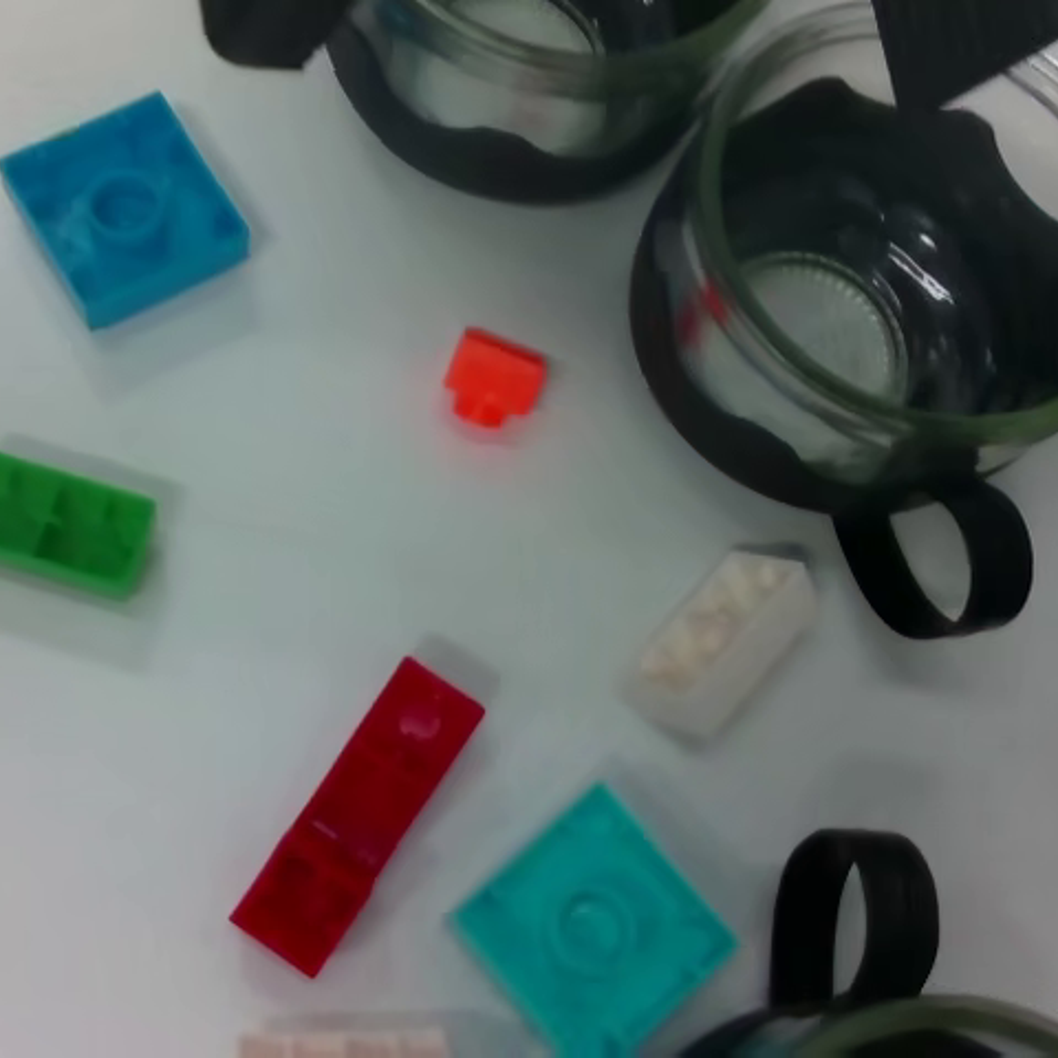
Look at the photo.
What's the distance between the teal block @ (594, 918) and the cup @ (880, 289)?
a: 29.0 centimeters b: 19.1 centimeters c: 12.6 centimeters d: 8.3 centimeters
c: 12.6 centimeters
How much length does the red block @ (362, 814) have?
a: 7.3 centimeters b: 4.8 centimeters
b: 4.8 centimeters
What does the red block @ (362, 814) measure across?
1.5 centimeters
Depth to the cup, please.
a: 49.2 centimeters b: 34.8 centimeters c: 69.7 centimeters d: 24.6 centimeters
d: 24.6 centimeters
